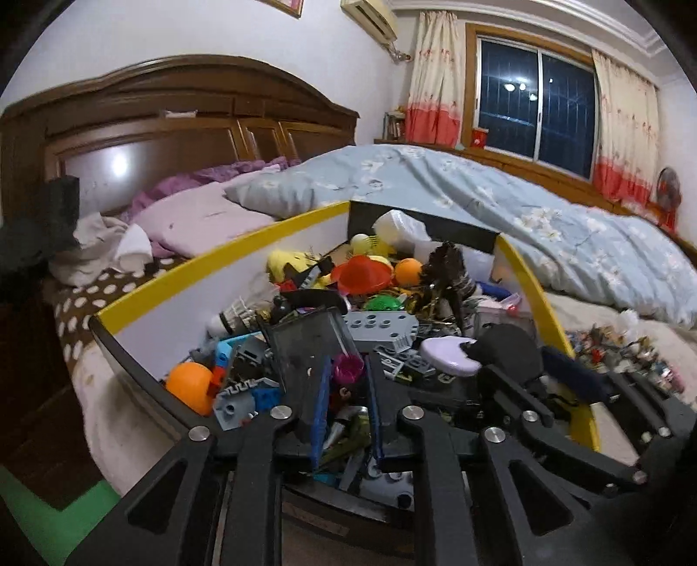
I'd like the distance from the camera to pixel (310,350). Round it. 6 in.
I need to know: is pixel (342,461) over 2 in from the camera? Yes.
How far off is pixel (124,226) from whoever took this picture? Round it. 17 in.
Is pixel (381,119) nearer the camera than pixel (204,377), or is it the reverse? Pixel (204,377).
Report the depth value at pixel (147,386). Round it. 4 in.
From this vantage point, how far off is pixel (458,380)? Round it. 5 in.
